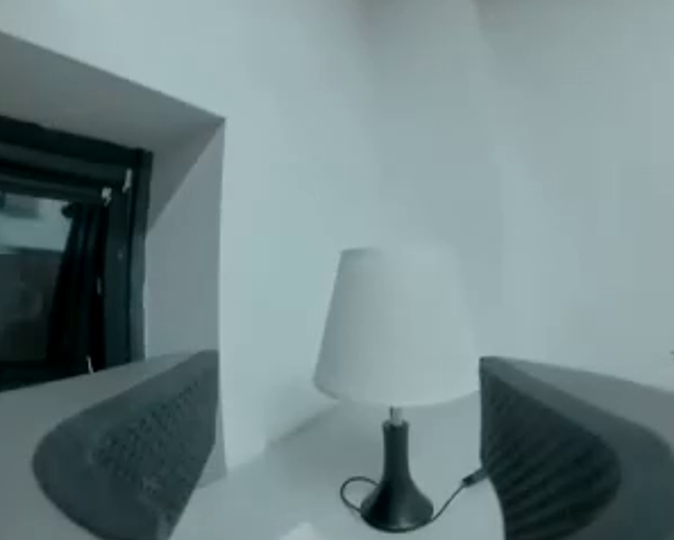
Say the depth of point <46, 150>. Report lengths in inches. Just the number. -> 19.9
Distance between point <393, 5> and point <461, 418> please
Report lengths in inches. Just the number. -> 49.3
Point <271, 262>: more than 16 inches from the lens or not? -> yes
Depth comparison between point <491, 491> and point <128, 284>: which is farther? -> point <128, 284>
Estimate depth: point <461, 418>. Report lengths in inches. Just the number. -> 27.4
Estimate the true distance between point <271, 262> and point <200, 100>. Report lengths in inches. Just the number. -> 12.5
Say the depth of point <393, 5>. Report lengths in inches. Just the number. -> 37.3
